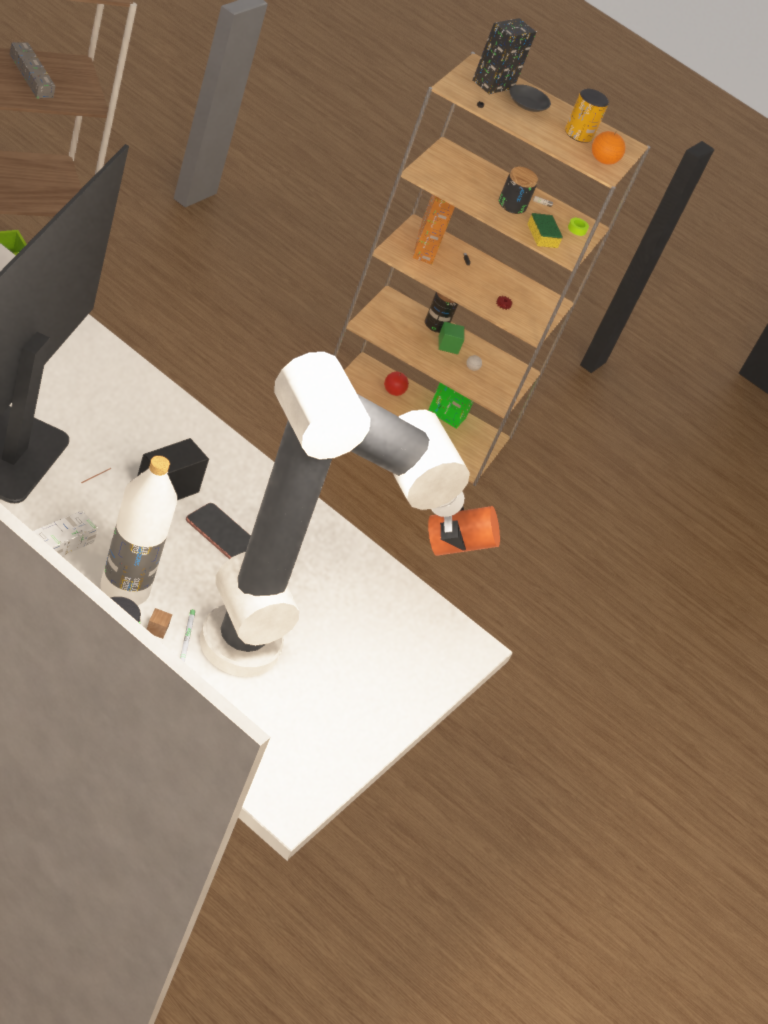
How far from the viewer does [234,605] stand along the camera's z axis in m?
2.728

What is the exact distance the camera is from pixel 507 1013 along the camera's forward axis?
11.297ft

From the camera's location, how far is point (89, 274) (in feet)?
9.872

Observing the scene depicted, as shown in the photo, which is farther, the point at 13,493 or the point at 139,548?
the point at 13,493

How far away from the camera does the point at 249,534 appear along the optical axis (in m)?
3.042

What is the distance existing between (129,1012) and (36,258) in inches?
47.38

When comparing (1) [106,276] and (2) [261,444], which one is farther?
(1) [106,276]

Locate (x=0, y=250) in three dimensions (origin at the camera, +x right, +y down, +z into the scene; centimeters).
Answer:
(-79.7, -54.4, 341.4)

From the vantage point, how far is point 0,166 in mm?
4419

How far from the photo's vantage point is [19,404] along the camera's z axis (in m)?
2.889

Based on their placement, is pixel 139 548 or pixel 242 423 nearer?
pixel 139 548

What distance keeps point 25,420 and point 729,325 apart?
10.523 feet

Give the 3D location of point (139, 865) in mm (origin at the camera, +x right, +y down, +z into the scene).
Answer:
(-346, 500, 2321)

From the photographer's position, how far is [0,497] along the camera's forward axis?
9.604 ft

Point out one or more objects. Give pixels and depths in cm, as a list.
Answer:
- bottle (140, 534): 272.1 cm
- phone (219, 530): 302.6 cm

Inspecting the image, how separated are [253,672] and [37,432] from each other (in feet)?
2.135

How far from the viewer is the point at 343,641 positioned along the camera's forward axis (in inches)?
115.62

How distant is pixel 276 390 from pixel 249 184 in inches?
116.21
